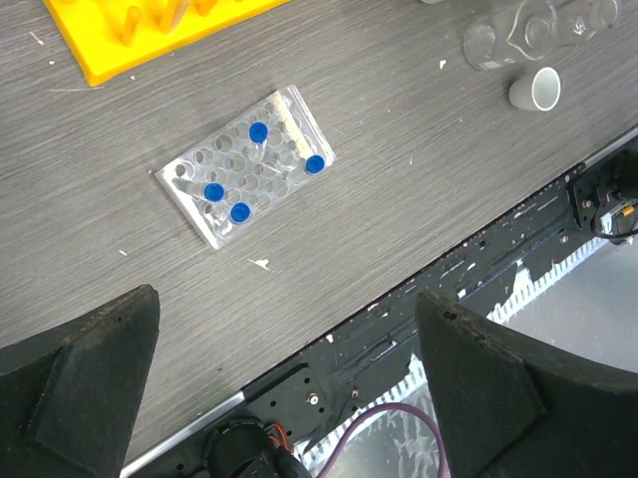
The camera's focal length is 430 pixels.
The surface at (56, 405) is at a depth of 8.0 centimeters.
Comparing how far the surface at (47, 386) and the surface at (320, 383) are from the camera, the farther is the surface at (320, 383).
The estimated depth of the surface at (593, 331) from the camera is 64.9 centimeters.
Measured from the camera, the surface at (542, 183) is 55.5 centimeters away.
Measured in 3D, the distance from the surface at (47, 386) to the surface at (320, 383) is 39.0 centimeters.
